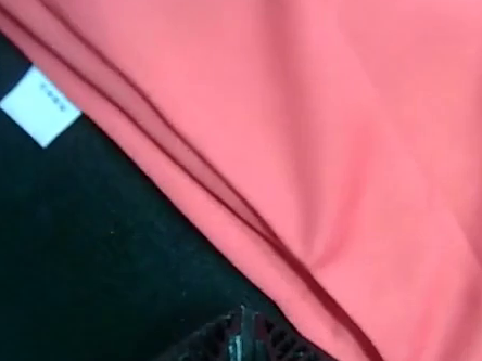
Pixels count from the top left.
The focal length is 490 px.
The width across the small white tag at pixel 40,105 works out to 0.018 meters.
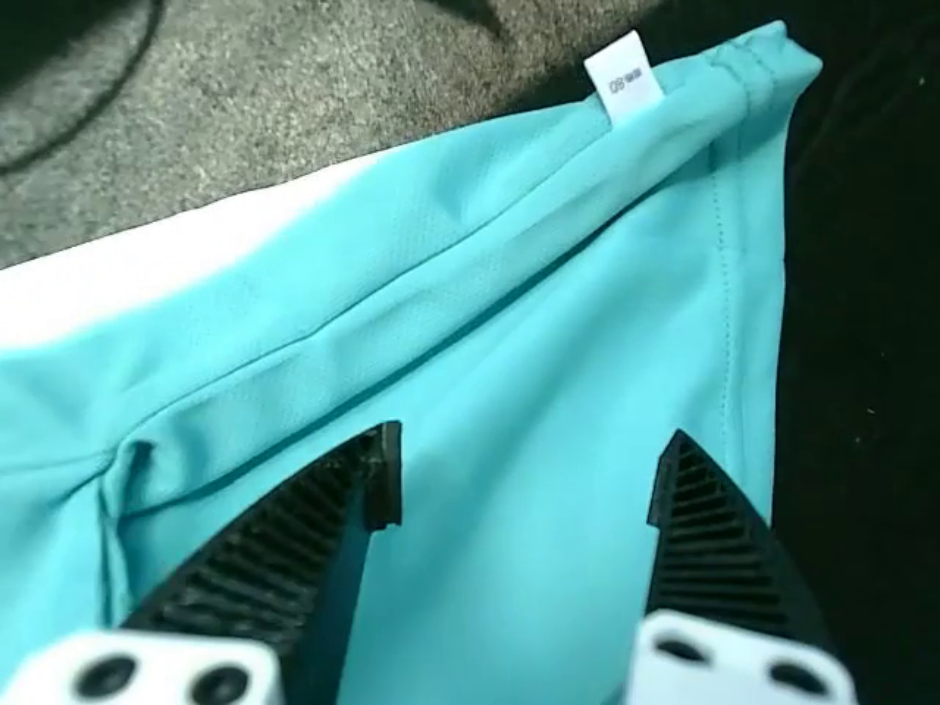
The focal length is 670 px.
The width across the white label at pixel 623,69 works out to 0.013 meters.
